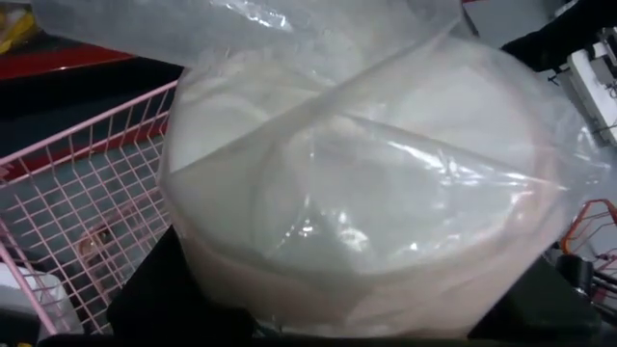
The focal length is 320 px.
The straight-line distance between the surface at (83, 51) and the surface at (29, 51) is 8 cm.
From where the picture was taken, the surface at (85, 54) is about 65 cm away.
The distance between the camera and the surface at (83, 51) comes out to 64 cm.
